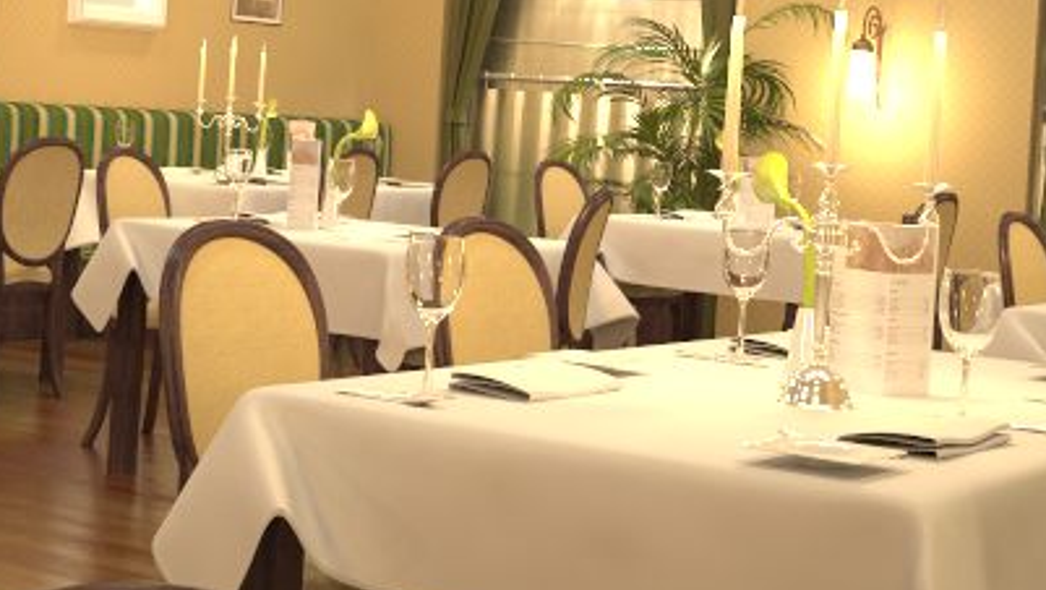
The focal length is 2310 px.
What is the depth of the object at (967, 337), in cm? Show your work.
Opposite edges: (961, 269), (961, 415)
Physical span ~ 20.9 cm
Span in pixels = 415 - 269 = 146 px
Distance = focal length * physical span / span in pixels = 2310 * 20.9 / 146 = 330.7 cm
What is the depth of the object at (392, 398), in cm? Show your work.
Opposite edges: (335, 394), (444, 401)
Physical span ~ 15.3 cm
Span in pixels = sqrt((444 - 335)**2 + (401 - 394)**2) = 109 px
Distance = focal length * physical span / span in pixels = 2310 * 15.3 / 109 = 324.2 cm
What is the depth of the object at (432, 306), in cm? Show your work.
Opposite edges: (433, 229), (433, 403)
Physical span ~ 24.8 cm
Span in pixels = 403 - 229 = 174 px
Distance = focal length * physical span / span in pixels = 2310 * 24.8 / 174 = 329.2 cm
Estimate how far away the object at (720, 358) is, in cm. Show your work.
Opposite edges: (676, 351), (777, 360)
Physical span ~ 17.7 cm
Span in pixels = sqrt((777 - 676)**2 + (360 - 351)**2) = 101 px
Distance = focal length * physical span / span in pixels = 2310 * 17.7 / 101 = 404.8 cm
